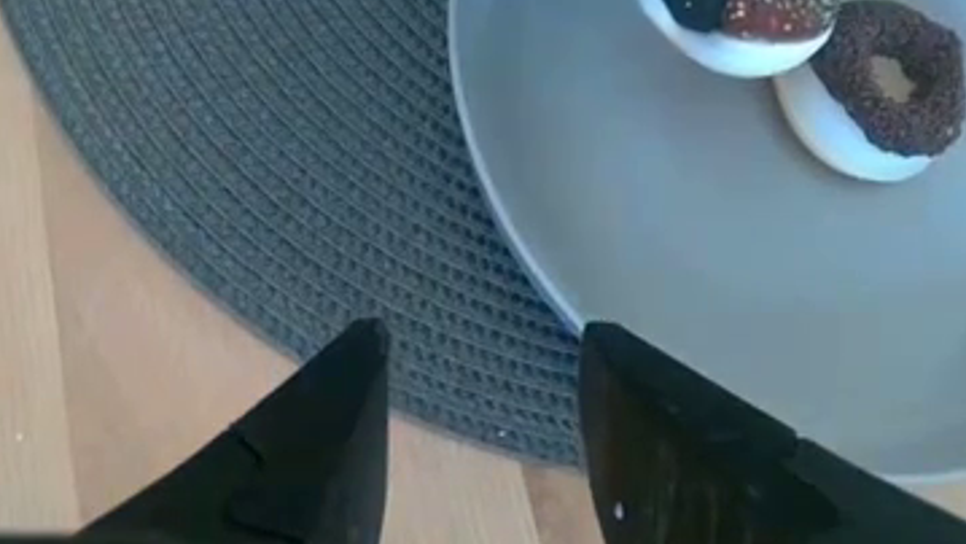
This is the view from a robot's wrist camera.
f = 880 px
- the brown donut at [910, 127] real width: 3.8 cm
